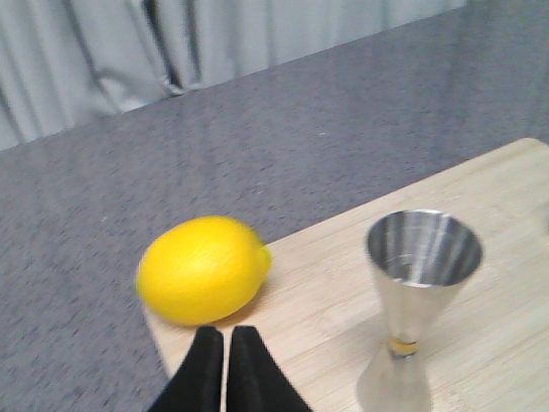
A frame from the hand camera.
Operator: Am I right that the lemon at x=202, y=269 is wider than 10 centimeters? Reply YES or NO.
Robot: NO
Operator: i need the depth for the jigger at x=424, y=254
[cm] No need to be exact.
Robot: 23 centimeters
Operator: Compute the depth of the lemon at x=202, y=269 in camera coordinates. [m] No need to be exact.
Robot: 0.30 meters
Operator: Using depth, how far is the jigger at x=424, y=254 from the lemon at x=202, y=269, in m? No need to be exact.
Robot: 0.13 meters
